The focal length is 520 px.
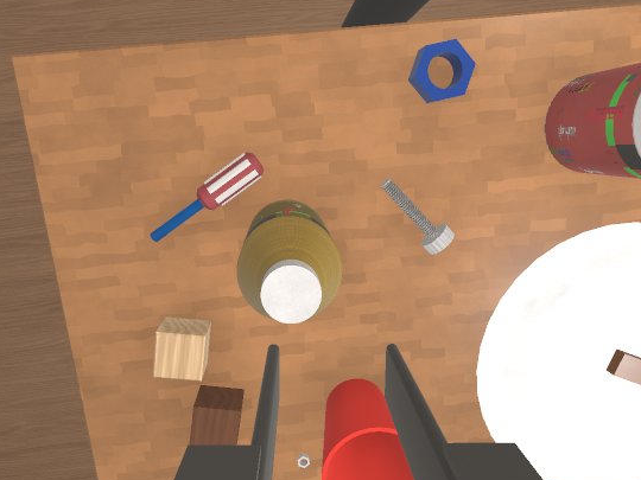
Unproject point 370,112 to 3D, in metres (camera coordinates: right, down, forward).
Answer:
(0.038, -0.096, 0.388)

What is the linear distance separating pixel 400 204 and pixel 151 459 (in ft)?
0.962

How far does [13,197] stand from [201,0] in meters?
0.578

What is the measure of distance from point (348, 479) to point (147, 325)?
19.3cm

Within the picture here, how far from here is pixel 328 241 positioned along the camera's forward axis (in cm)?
29.3

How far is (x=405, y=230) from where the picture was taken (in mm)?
406

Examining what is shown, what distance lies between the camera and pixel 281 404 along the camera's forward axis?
1.399 ft

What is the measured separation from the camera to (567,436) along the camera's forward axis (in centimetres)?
44.4

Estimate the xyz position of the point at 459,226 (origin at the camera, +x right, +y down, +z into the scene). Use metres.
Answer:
(0.111, -0.010, 0.409)

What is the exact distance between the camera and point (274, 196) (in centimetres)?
39.4

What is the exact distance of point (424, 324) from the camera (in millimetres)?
422

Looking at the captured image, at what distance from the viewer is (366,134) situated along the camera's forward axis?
39.0 cm

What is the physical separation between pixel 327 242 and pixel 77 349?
0.241m

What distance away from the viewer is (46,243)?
1.132 metres
